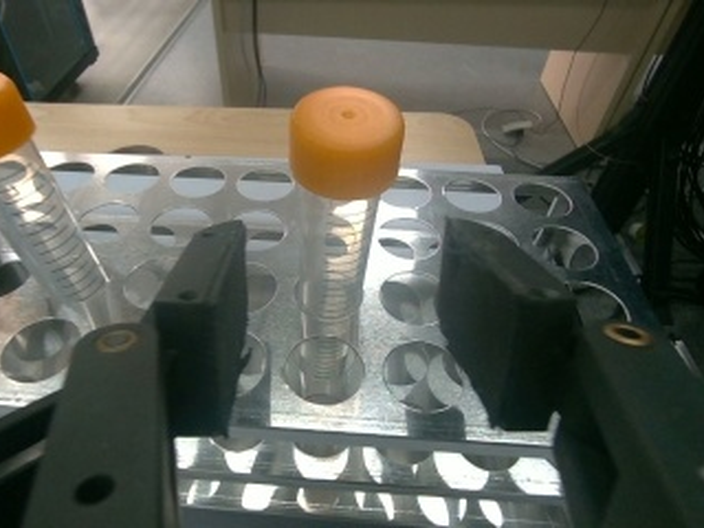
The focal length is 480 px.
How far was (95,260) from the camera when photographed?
0.407 feet

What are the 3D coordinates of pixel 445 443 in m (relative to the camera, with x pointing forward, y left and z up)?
(0.106, -0.020, -0.039)

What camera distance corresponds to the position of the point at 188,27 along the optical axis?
2228 millimetres

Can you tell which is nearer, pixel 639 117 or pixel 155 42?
pixel 639 117

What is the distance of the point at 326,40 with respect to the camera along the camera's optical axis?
2.170 meters

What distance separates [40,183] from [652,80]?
128.6cm

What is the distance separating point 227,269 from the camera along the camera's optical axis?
82 mm

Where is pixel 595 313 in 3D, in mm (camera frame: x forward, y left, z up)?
(133, -64, -13)

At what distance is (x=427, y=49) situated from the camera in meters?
2.165

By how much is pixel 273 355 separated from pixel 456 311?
0.046 meters

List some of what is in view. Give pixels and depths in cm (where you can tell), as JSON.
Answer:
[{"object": "upright tube", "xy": [339, 221], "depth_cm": 9.7}, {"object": "metal rack", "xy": [443, 210]}]

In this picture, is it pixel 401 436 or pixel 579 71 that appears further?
pixel 579 71

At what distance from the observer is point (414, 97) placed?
6.039 ft

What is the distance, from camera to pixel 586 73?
162.2 cm

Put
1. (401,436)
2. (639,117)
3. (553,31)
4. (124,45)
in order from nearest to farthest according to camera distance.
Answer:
1. (401,436)
2. (639,117)
3. (553,31)
4. (124,45)

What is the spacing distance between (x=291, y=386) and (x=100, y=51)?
2356 mm

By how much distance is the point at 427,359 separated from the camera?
119 millimetres

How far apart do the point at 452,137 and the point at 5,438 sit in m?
0.357
